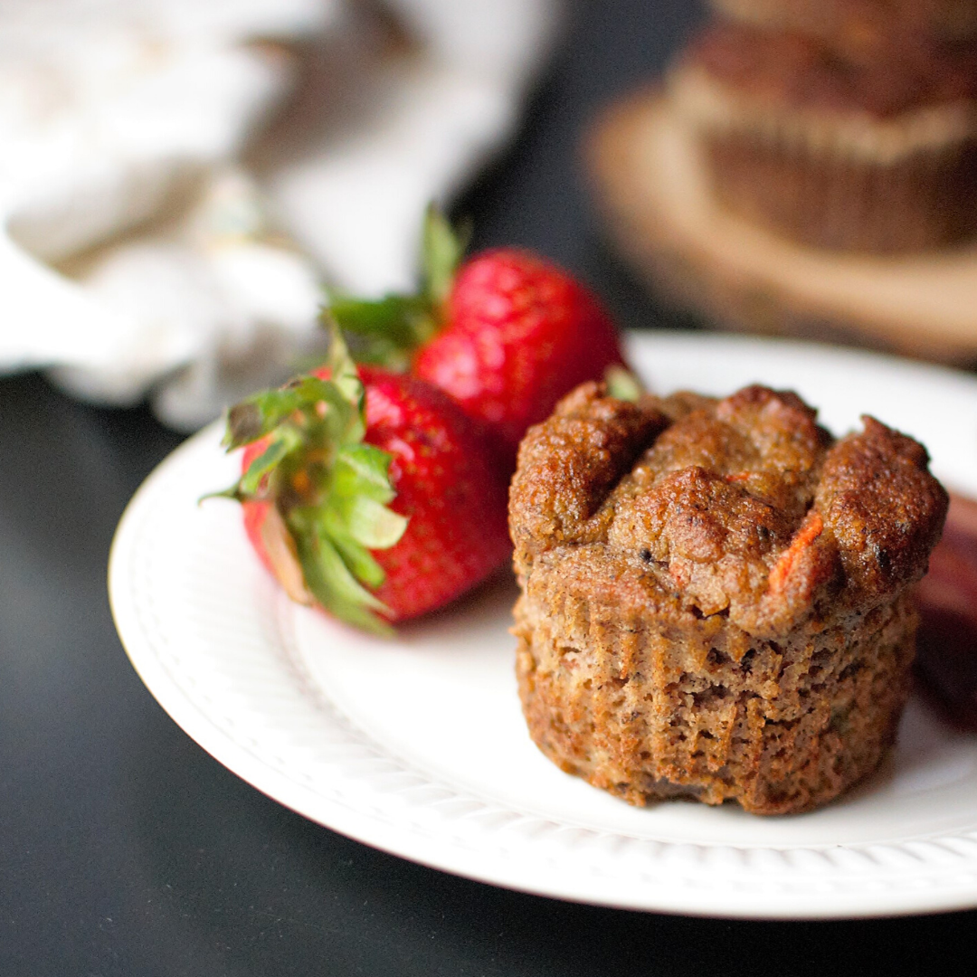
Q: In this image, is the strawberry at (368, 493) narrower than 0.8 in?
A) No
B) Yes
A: A
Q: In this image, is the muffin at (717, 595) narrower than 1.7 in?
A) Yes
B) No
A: B
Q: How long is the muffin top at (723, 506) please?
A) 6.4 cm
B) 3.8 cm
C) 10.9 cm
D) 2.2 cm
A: A
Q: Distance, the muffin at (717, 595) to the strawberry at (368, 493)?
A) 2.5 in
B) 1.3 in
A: A
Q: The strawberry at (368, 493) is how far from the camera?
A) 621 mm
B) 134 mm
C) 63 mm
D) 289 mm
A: D
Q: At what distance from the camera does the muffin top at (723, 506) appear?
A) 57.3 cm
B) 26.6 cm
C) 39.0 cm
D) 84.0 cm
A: B
